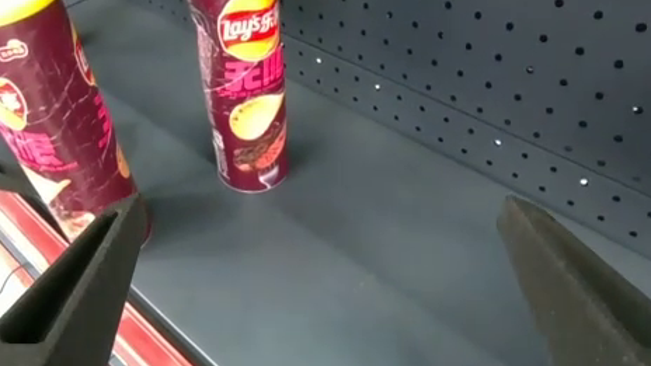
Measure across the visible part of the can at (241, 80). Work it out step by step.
True size ≈ 5.6 cm
Edge pixels: (204, 84), (283, 76)
Size in pixels = sqrt((283 - 204)^2 + (84 - 76)^2) = 79 px
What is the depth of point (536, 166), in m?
0.374
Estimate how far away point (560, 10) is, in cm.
29.6
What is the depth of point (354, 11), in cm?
40.4
